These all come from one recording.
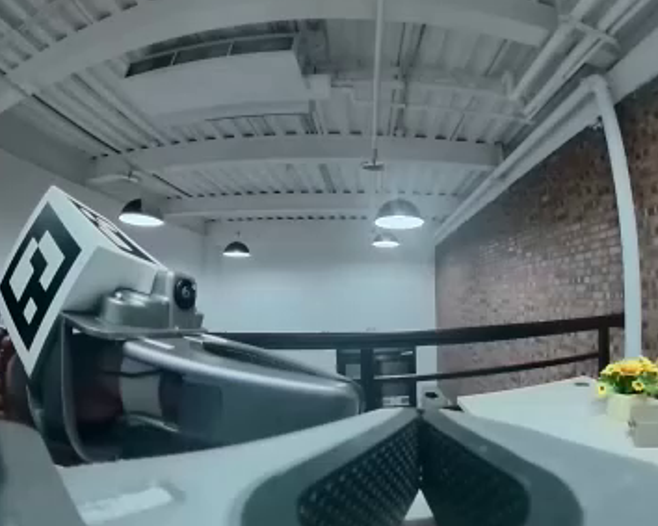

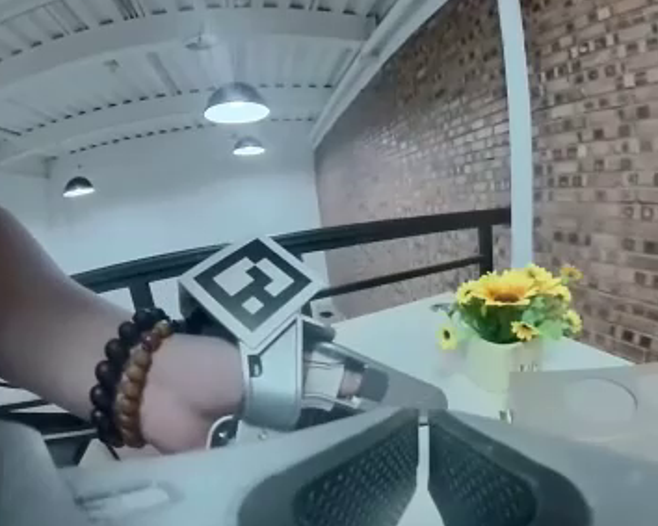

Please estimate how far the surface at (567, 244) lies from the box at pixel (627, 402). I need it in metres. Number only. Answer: 1.02
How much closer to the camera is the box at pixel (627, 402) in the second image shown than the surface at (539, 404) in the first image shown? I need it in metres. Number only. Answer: 0.53
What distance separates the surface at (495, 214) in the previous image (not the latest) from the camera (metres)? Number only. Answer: 3.06
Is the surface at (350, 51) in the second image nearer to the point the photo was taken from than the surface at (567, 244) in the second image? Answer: No.
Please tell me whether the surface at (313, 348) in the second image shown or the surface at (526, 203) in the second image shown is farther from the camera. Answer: surface at (526, 203) in the second image shown
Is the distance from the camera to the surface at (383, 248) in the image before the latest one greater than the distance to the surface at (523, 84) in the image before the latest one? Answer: Yes.
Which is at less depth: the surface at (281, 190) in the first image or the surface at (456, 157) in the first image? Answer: surface at (456, 157) in the first image
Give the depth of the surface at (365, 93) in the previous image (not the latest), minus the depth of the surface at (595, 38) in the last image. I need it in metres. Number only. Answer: 1.57
